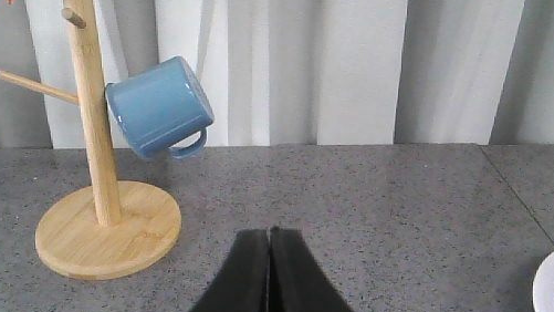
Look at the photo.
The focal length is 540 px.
Q: With sorted(objs, key=lambda o: -o.x), would the white plate at pixel (551, 286) appear before or after a detection at the image's centre column?
A: Before.
Q: If you covered the right half of this photo with your hand, would most of the cup at pixel (160, 106) still be visible?
A: Yes.
